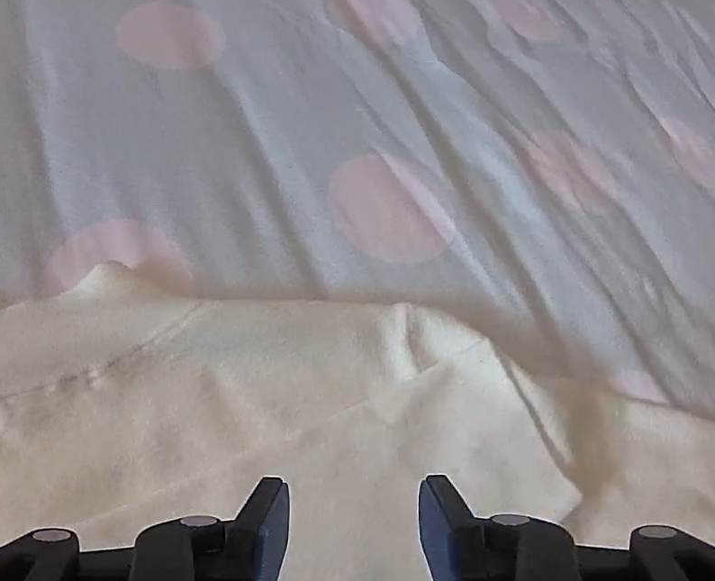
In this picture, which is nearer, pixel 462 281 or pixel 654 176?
pixel 462 281

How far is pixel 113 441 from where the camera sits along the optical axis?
0.789 feet

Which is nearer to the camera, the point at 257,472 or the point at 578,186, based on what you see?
the point at 257,472

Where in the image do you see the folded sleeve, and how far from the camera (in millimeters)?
(337, 417), 277 millimeters

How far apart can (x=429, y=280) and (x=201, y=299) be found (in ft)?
0.379

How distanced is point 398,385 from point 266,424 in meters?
0.063

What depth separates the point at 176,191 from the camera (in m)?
0.318

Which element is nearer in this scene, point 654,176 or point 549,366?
point 549,366

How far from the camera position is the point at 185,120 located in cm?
34.5

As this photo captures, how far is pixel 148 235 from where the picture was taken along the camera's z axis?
0.980 feet

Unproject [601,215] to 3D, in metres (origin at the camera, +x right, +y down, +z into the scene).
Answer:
(0.153, -0.048, 0.403)

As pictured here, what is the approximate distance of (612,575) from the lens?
0.091 m

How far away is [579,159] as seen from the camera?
0.430 metres

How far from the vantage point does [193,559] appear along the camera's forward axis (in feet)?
0.293

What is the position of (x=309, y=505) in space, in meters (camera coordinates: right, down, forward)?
(-0.019, 0.084, 0.252)

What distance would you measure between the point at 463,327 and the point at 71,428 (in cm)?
17.5

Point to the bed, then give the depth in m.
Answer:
(265,48), 0.397 m

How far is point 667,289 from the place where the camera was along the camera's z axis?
38.9 cm

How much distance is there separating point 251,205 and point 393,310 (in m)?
0.088
